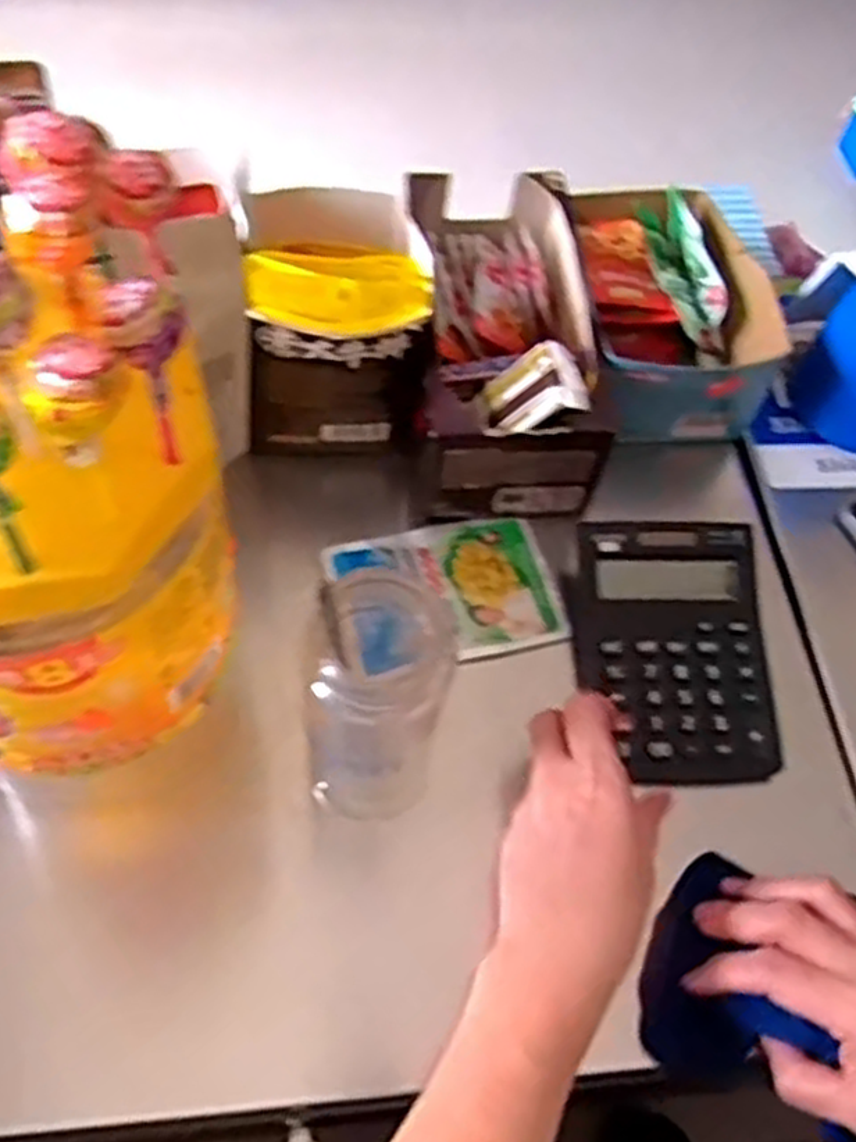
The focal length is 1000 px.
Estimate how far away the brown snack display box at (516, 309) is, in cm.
61.1
